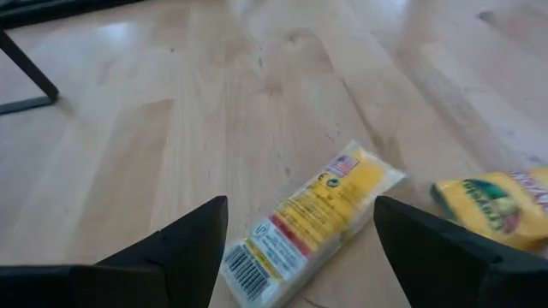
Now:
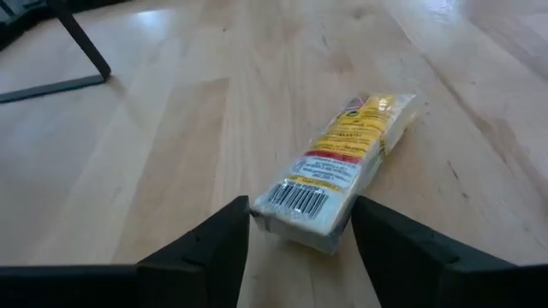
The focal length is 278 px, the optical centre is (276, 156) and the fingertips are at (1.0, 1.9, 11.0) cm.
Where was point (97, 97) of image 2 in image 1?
[45, 118]
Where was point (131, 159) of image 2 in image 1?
[77, 181]
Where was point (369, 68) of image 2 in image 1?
[295, 91]
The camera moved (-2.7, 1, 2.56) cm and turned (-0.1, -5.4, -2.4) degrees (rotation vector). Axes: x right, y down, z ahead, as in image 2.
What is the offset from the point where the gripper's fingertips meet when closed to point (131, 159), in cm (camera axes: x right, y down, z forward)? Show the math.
Same point in image 1: (77, 181)
Lens distortion: small, but the shift is too small to rely on once the turn is undone
Depth by eye ≈ 18.0 cm
Right of the camera = (x − centre x) × depth ÷ focal length = (131 − 276) × 18.0 ÷ 278 = -9.4 cm
Down from the camera = (y − centre y) × depth ÷ focal length = (159 − 156) × 18.0 ÷ 278 = 0.2 cm
From the fingertips = (right, down, depth) − fingertips = (-9.4, 0.2, 18.0) − (1.0, 1.9, 11.0) = (-10.4, -1.7, 7.0) cm
Between the fingers? no
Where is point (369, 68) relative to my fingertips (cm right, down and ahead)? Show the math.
Same point in image 1: (295, 91)
Lens distortion: small
With the camera's turn undone = (295, 91) rotated by (0.1, 5.4, 2.4) degrees = (324, 91)
Shift in x = 324 − 369 = -45 px
Pixels from centre = 324 − 276 = 48 px
Depth = (focal length × move right − pixels from centre × move ahead) ÷ shift = (278 × (-2.7) − 48 × 2.56) ÷ (-45) = (-750.6 − 122.88) ÷ (-45) = -873.48 ÷ (-45) = 19.4 cm
Right of the camera = (x − centre x) × depth ÷ focal length = (369 − 276) × 19.4 ÷ 278 = 6.5 cm
Down from the camera = (y − centre y) × depth ÷ focal length = (68 − 156) × 19.4 ÷ 278 = -6.1 cm
From the fingertips = (right, down, depth) − fingertips = (6.5, -6.1, 19.4) − (1.0, 1.9, 11.0) = (5.5, -8.0, 8.4) cm
Between the fingers? no
